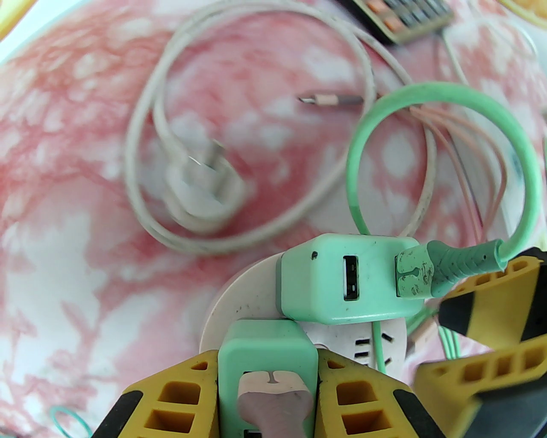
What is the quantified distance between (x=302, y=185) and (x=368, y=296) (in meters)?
0.090

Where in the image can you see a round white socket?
(243,299)

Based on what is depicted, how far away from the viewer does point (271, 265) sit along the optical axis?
0.351 feet

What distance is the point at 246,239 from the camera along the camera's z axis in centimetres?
14.4

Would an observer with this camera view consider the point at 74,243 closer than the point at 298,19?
Yes

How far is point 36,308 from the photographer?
4.95 inches

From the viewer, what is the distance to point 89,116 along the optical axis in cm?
14.0

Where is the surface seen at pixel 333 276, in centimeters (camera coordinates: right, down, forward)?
(1.8, 1.5, 7.4)

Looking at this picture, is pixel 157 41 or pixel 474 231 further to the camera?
pixel 474 231

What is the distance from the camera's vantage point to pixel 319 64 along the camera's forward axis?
0.163m

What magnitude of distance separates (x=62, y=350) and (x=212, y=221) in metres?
0.128

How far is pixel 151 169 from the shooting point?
0.471ft

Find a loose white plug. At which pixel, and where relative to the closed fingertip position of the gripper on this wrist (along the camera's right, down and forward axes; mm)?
(200, 196), offset (-23, -56, 31)

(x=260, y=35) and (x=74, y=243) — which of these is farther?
(x=260, y=35)

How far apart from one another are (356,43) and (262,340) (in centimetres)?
19.8

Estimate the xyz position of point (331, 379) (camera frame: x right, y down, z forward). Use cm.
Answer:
(1.8, 4.4, 6.9)

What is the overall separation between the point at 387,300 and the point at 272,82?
136 millimetres

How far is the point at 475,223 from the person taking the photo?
0.571 feet

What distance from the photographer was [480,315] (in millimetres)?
108

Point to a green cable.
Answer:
[444,92]
